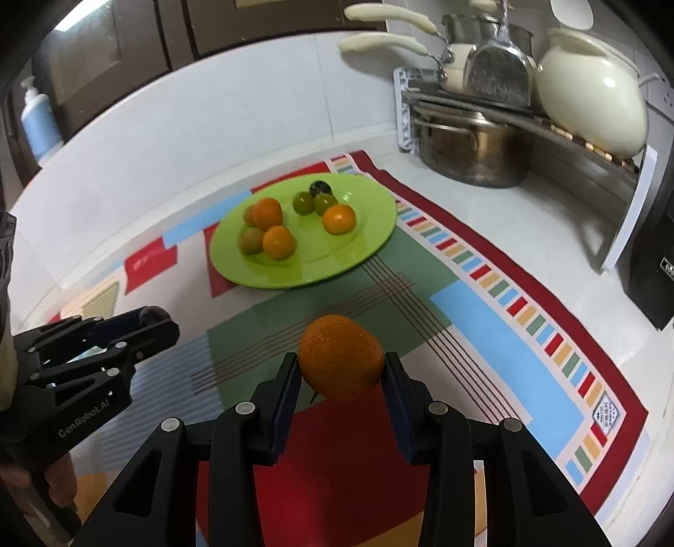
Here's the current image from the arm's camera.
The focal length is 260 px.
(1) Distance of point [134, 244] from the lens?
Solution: about 0.317 metres
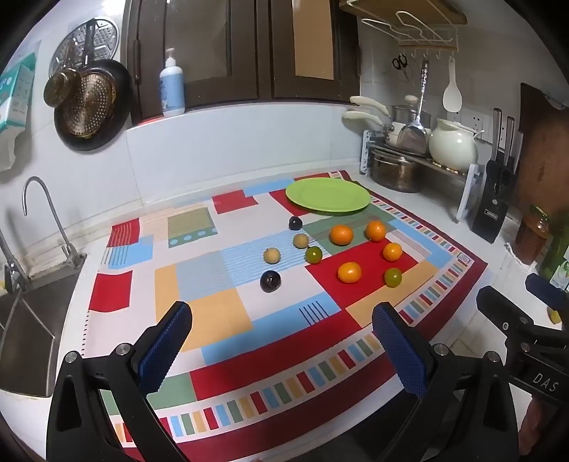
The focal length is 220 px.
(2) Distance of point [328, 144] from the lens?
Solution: about 0.650 metres
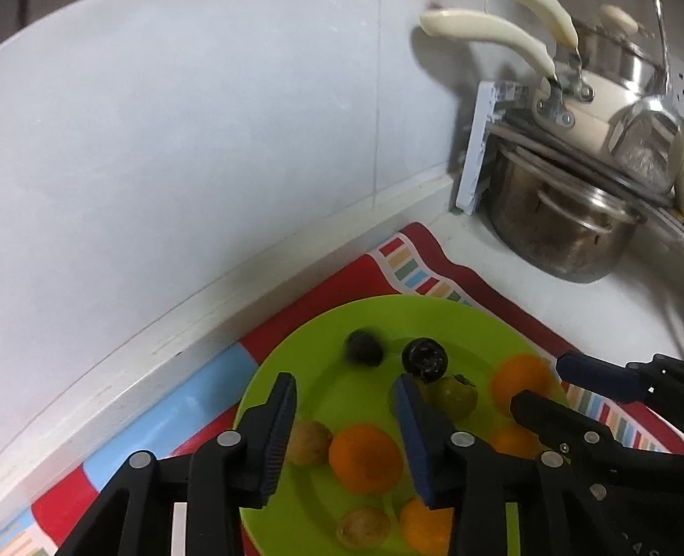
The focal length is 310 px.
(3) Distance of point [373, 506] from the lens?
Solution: about 0.139 metres
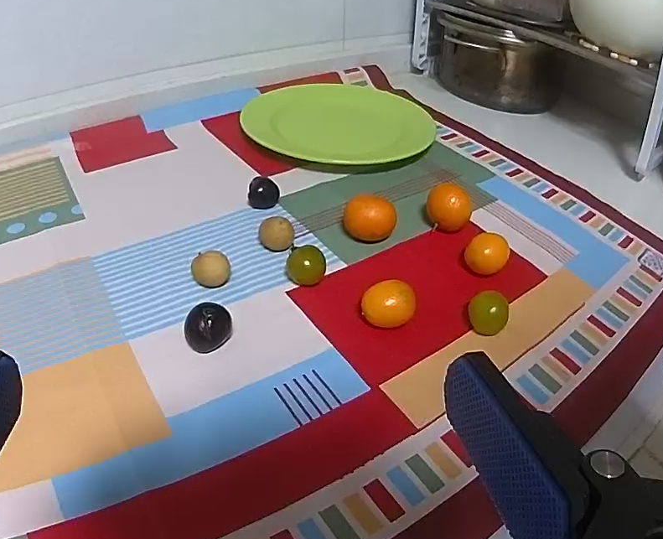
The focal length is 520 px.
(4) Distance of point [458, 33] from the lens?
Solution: about 0.645 metres
